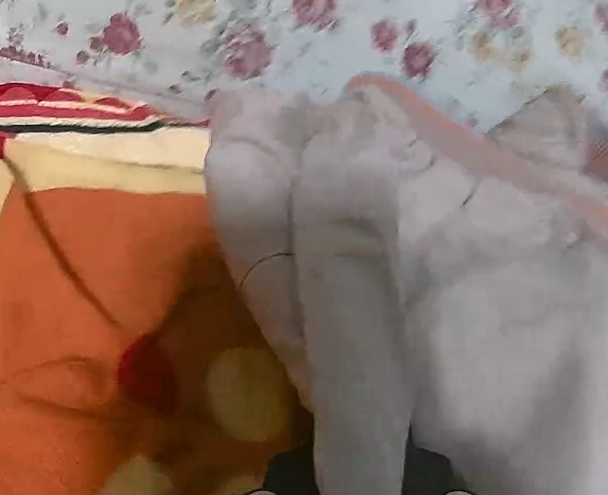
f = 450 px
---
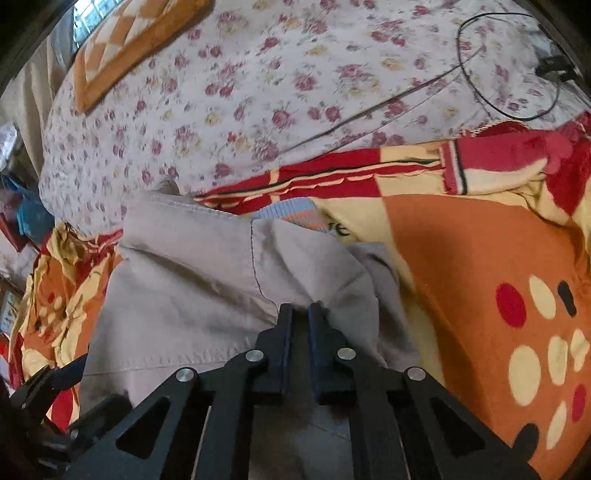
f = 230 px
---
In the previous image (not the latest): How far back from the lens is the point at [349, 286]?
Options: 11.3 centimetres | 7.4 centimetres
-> 11.3 centimetres
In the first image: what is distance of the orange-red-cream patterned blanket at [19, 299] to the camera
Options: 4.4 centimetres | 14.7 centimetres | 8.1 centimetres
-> 14.7 centimetres
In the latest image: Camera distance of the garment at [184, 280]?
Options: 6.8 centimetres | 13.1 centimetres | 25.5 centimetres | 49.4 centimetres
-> 13.1 centimetres
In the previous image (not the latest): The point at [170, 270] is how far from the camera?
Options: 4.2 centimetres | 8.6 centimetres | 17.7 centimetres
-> 17.7 centimetres
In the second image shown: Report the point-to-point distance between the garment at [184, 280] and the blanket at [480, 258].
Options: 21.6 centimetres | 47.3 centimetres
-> 21.6 centimetres
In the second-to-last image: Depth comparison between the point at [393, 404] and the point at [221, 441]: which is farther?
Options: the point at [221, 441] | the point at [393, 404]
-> the point at [221, 441]
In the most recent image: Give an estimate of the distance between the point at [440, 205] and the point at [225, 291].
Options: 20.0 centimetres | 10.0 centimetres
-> 20.0 centimetres
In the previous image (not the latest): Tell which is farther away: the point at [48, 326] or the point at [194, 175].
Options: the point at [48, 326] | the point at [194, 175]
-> the point at [194, 175]
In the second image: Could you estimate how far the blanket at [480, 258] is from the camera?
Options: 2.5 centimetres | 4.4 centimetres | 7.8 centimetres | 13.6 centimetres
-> 13.6 centimetres
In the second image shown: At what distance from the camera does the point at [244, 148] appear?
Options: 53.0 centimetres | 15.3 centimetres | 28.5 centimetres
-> 28.5 centimetres
